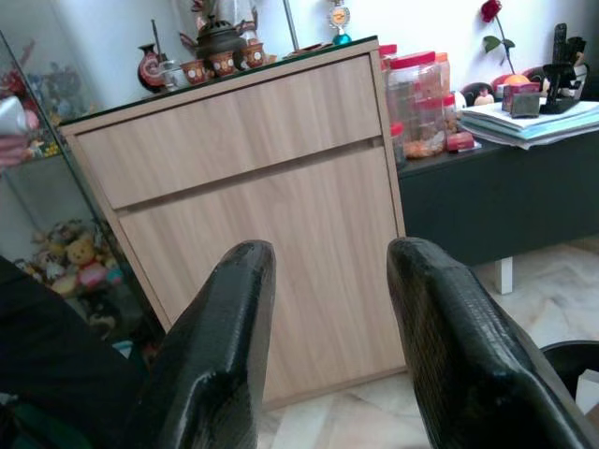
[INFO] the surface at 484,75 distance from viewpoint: 127 centimetres
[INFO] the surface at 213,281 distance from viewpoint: 7 centimetres
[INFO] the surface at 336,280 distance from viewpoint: 87 centimetres
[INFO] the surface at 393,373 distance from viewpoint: 105 centimetres
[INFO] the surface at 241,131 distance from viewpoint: 71 centimetres
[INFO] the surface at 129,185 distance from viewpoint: 73 centimetres
